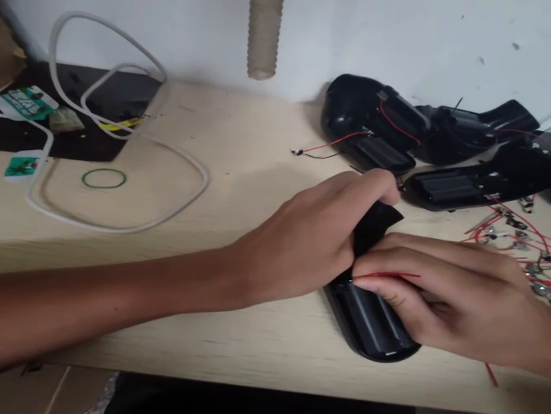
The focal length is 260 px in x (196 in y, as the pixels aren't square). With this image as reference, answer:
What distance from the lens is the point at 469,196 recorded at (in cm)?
25.6

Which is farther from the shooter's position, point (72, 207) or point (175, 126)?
point (175, 126)

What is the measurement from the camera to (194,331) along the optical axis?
15.0 centimetres

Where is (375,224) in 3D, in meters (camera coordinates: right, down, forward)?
(0.069, 0.017, 0.182)

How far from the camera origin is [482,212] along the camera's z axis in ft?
0.903

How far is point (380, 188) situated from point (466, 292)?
0.077 m

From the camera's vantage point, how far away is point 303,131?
328 millimetres

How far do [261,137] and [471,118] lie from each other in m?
0.249

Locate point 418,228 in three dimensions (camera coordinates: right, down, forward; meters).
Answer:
(0.133, 0.027, 0.247)

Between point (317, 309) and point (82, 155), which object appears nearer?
point (317, 309)

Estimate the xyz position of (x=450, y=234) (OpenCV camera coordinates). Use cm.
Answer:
(16.3, 3.5, 24.8)

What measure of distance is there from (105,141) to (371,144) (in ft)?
0.859

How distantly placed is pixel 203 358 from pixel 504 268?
0.171m

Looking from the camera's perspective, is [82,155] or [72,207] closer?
[72,207]

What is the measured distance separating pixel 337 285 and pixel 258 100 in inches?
12.56

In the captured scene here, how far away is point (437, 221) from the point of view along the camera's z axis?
0.258 metres

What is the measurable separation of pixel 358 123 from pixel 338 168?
81mm

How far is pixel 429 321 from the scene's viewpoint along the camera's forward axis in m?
0.134

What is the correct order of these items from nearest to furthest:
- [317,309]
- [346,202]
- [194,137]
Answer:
[346,202] < [317,309] < [194,137]

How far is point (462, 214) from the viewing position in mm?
269

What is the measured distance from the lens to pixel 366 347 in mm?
146

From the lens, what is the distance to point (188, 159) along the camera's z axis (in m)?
0.261

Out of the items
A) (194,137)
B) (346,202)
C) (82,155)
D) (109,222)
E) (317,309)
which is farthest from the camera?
(194,137)
